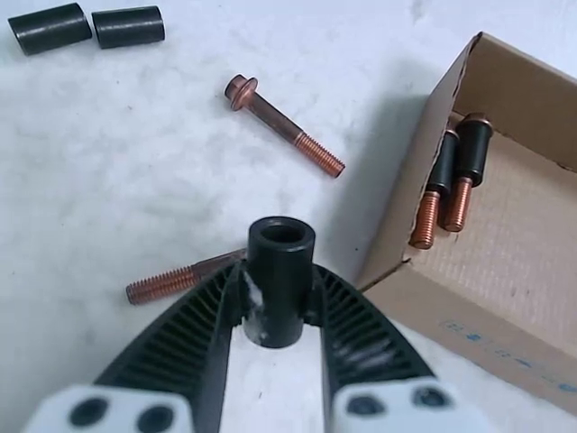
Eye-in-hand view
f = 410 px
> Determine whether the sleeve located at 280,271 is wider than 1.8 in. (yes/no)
No.
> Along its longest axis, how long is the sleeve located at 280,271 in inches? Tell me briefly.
1.7 in, roughly.
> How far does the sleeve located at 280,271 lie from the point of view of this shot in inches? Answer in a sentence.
I'd say 4.6 in.
